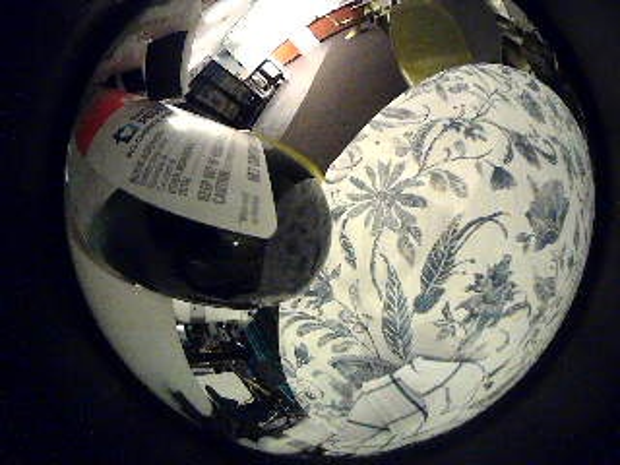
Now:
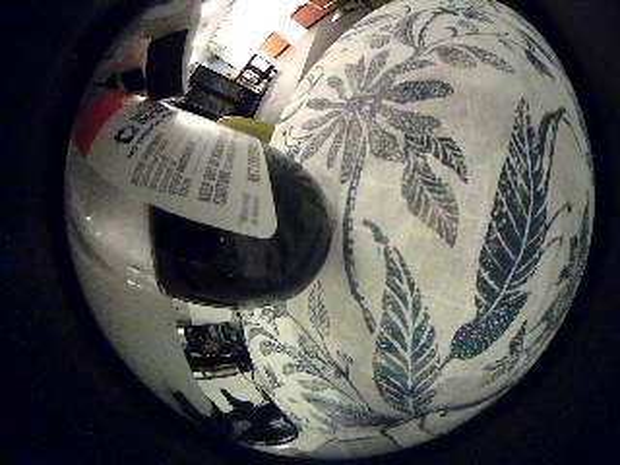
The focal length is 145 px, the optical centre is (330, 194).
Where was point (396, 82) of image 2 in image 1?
[403, 191]
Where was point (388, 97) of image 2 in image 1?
[398, 200]
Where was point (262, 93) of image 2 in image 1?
[268, 99]
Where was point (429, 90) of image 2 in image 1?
[417, 202]
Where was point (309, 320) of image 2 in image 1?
[348, 300]
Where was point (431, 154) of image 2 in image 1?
[410, 233]
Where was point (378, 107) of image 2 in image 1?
[393, 203]
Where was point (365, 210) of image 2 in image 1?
[382, 250]
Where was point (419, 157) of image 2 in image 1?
[405, 234]
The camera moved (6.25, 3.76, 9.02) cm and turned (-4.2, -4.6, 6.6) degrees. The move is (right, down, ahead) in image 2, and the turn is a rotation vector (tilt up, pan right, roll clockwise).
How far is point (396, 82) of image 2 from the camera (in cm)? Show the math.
Match in image 1: (403, 191)
Lens distortion: too large to triangulate
Depth ≈ 6.5 cm
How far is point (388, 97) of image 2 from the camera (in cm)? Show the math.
Match in image 1: (398, 200)
Lens distortion: too large to triangulate
Depth ≈ 6.8 cm
